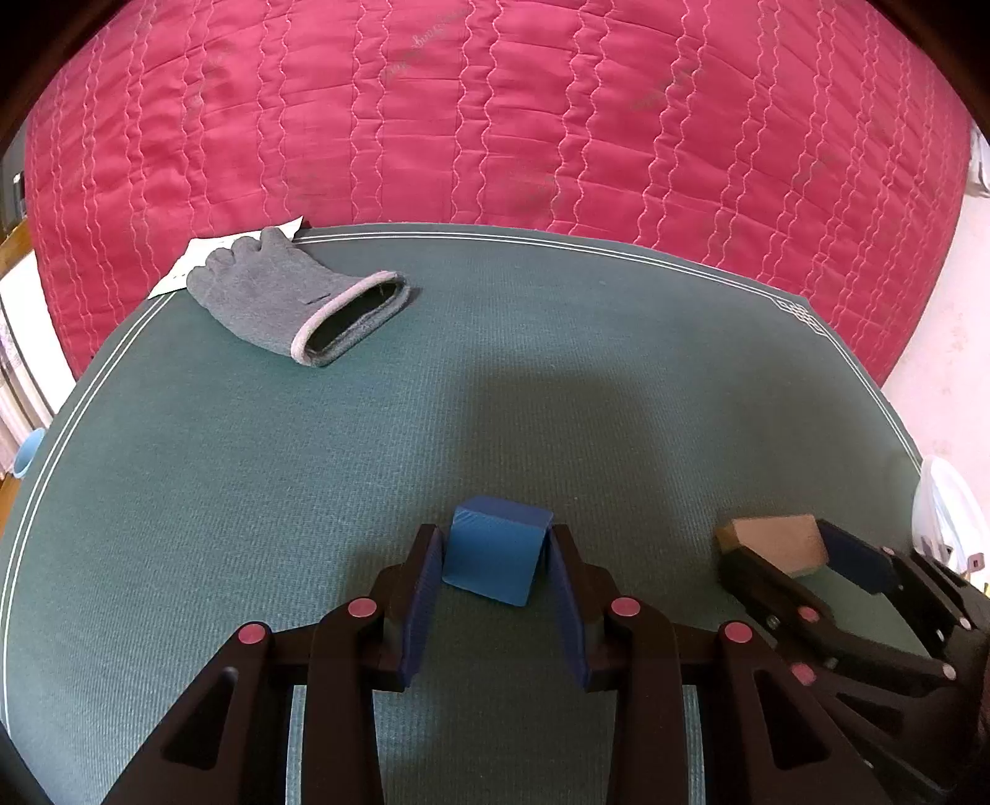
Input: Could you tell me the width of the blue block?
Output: 0.029 m
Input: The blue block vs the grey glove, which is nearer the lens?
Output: the blue block
